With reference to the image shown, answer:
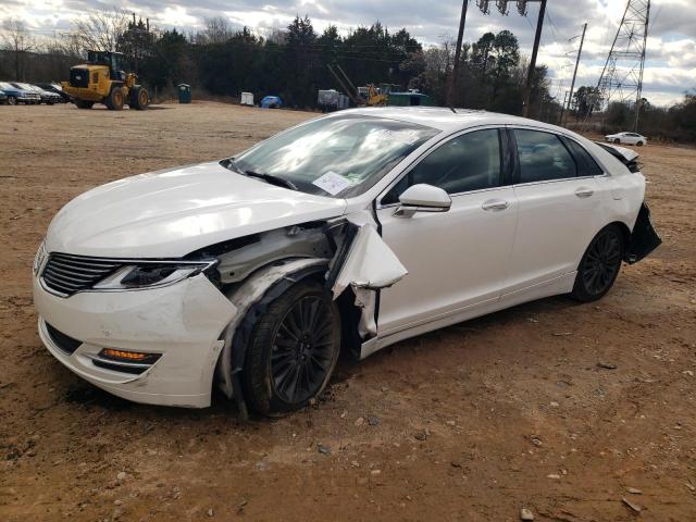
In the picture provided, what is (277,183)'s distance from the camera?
3662 mm

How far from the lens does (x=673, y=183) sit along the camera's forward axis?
15.4m

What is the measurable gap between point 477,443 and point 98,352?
6.53 ft

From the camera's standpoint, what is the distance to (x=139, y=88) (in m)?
32.9

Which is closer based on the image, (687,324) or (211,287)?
(211,287)

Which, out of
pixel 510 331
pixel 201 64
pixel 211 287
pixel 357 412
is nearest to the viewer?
pixel 211 287

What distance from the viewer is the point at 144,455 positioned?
2.75m

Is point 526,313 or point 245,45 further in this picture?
point 245,45

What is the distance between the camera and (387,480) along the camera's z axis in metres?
2.73

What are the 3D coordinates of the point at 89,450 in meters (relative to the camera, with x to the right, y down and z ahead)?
(-1.23, 0.90, 2.74)

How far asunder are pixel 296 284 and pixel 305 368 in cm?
51

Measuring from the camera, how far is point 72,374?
3322mm

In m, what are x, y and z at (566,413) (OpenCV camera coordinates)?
(1.30, 0.91, 3.45)

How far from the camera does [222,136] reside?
18906 mm

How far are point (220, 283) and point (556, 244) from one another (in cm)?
281

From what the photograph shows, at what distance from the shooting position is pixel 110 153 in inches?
499

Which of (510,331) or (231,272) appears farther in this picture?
(510,331)

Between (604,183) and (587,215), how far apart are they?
1.32ft

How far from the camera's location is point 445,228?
3645mm

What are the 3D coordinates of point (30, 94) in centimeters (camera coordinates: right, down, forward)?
(-2098, -1105, 3819)

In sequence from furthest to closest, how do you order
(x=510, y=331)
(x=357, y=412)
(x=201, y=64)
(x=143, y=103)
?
(x=201, y=64), (x=143, y=103), (x=510, y=331), (x=357, y=412)

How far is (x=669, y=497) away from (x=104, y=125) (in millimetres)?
20892

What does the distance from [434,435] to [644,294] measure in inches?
142
